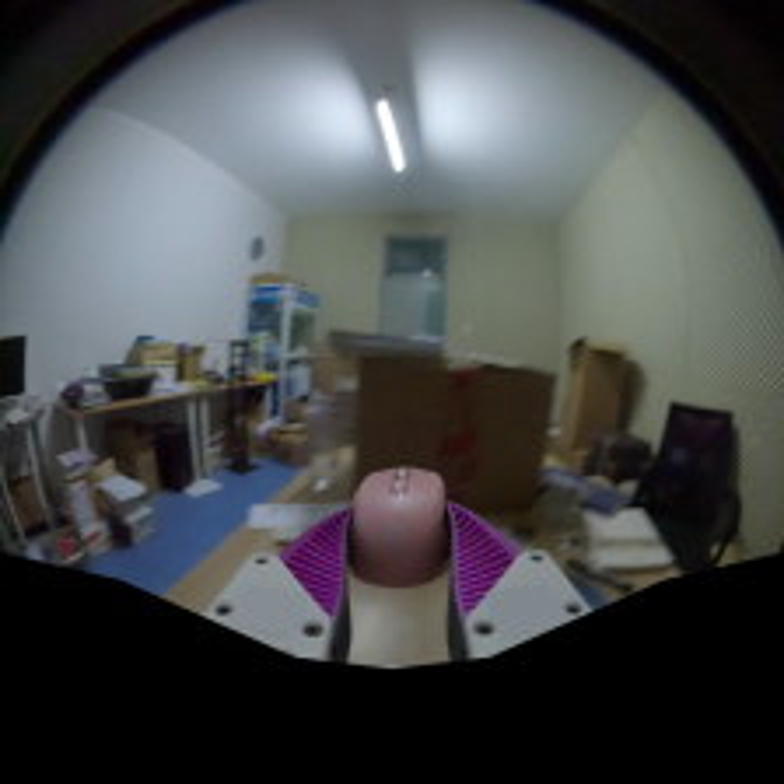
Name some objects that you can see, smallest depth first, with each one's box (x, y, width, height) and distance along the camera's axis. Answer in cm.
1. wooden desk: [164, 448, 515, 164], 27.1 cm
2. large brown cardboard box: [354, 357, 202, 154], 58.4 cm
3. large brown cardboard box: [126, 343, 52, 25], 168.1 cm
4. black computer tower: [154, 424, 42, 70], 174.7 cm
5. large brown cardboard box: [560, 340, 66, 112], 186.1 cm
6. large brown cardboard box: [178, 346, 25, 36], 216.7 cm
7. wooden desk: [56, 382, 214, 98], 217.5 cm
8. large brown cardboard box: [266, 427, 42, 39], 254.8 cm
9. white shelving unit: [248, 284, 70, 132], 326.8 cm

